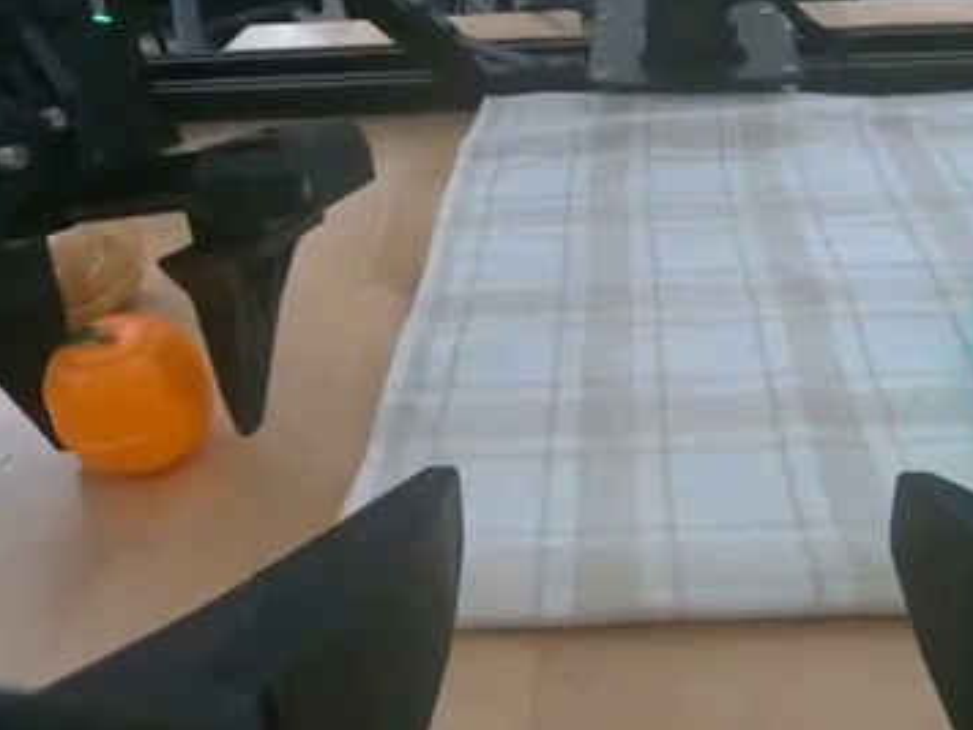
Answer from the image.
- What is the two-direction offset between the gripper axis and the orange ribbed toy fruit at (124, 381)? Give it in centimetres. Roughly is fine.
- It's 17 cm to the left and 5 cm down.
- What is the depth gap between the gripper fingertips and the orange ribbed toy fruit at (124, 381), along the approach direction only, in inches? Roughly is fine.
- 7 in in the pointing direction.
